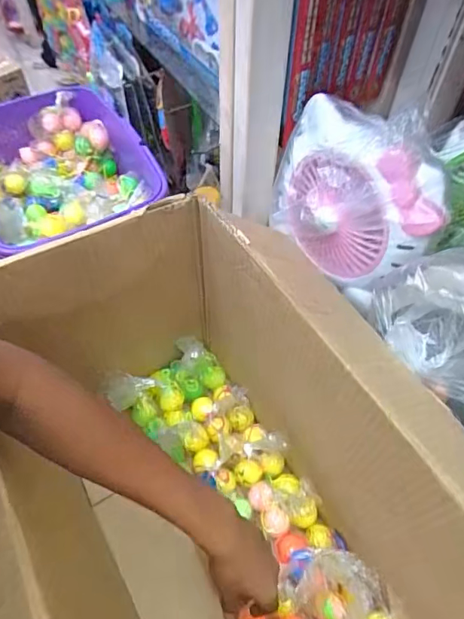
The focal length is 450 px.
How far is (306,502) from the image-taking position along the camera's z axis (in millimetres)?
597

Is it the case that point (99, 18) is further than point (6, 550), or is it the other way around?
point (99, 18)

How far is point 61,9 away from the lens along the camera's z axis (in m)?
1.354

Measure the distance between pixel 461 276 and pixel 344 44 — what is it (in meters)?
0.423

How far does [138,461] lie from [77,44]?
144.8 centimetres

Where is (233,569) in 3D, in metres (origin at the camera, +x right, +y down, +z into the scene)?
(0.001, 0.238, 0.413)

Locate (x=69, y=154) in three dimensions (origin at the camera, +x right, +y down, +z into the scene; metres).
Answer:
(-0.316, -0.301, 0.879)

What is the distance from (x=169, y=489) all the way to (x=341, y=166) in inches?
16.89

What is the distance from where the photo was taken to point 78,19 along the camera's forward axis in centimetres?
123.9

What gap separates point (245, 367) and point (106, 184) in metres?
0.425

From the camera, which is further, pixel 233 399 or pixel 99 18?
pixel 99 18

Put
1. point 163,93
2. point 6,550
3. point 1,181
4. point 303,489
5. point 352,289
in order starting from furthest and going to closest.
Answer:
point 163,93 → point 1,181 → point 352,289 → point 303,489 → point 6,550

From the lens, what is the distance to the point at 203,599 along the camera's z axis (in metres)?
0.606

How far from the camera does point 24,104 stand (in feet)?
2.790

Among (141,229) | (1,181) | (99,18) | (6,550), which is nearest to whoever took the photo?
(6,550)

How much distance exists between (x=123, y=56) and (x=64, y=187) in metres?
0.551

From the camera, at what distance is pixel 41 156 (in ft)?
2.867

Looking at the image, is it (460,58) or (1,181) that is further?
(1,181)

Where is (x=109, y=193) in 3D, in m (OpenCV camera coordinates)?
(-0.222, -0.211, 0.818)

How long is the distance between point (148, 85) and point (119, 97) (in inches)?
3.54

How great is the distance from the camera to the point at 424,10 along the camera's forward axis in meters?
0.649

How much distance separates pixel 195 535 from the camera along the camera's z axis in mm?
397

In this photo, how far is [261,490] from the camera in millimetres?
617
